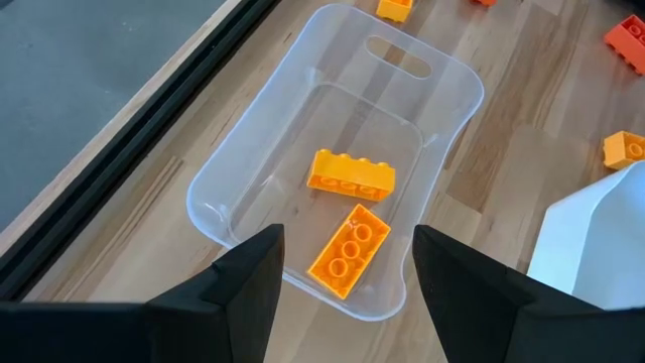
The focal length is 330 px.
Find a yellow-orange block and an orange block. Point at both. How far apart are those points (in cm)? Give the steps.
Yellow-orange block: at (346, 175), depth ≈ 25.3 cm
Orange block: at (339, 266), depth ≈ 24.0 cm
Difference across the image ≈ 6.7 cm
Depth difference = 25.3 - 24.0 = 1.3 cm
Total distance = sqrt(difference across the image^2 + depth difference^2) = sqrt(6.7^2 + 1.3^2) = 6.8 cm
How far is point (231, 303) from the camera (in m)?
0.06
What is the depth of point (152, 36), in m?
1.29
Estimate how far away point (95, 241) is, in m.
0.24
